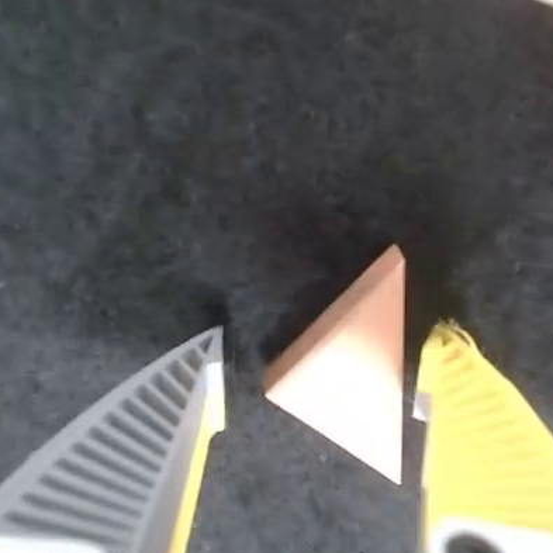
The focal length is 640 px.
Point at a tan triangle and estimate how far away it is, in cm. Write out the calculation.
Position in the image: (349, 370)
Opposite edges: (272, 362), (403, 364)
Apparent size = sqrt((403 - 272)^2 + (364 - 362)^2) = 131 px
Real size: about 2.4 cm
Depth = focal length * real size / apparent size = 640 * 2.4 / 131 = 11.7 cm
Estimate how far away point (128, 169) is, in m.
0.103
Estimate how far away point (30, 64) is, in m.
0.096
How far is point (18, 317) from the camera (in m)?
0.115
